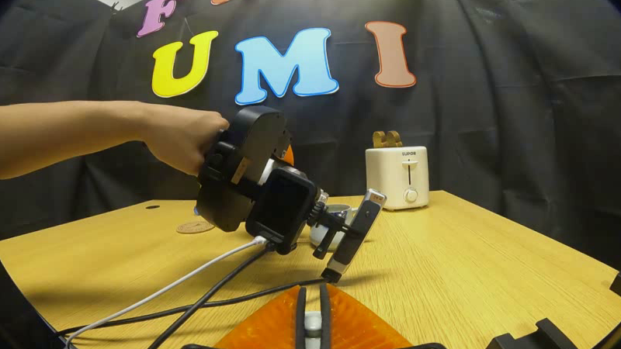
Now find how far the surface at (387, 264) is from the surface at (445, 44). 35.6 in
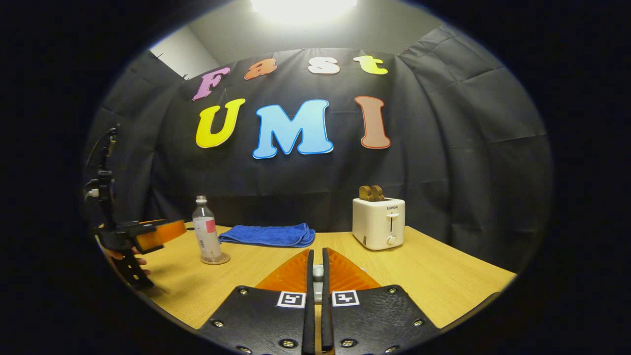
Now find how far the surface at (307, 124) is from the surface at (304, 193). 13.4 in
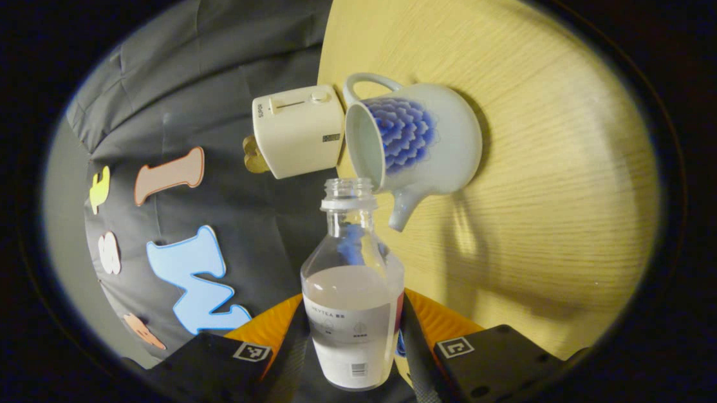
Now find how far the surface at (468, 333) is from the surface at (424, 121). 5.3 in
